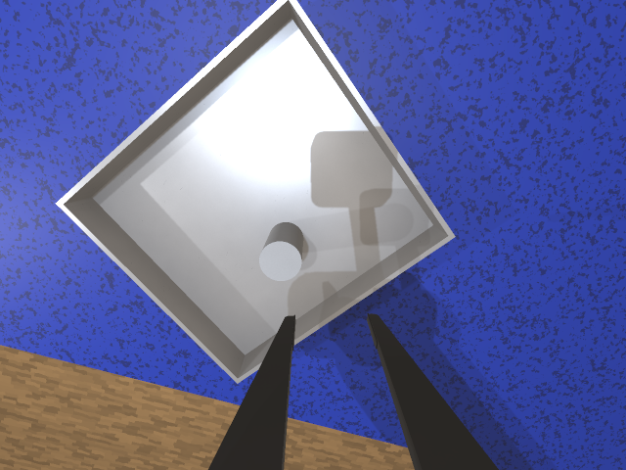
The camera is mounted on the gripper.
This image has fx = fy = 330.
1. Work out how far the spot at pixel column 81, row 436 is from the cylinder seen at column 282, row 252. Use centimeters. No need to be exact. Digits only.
158
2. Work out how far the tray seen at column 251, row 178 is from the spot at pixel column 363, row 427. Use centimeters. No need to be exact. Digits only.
26
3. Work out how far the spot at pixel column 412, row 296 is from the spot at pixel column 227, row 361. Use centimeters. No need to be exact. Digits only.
16
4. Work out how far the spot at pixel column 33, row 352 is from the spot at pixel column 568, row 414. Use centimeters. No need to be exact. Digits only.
51
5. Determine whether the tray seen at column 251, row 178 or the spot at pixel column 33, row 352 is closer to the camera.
tray seen at column 251, row 178
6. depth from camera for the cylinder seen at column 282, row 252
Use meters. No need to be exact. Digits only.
0.21
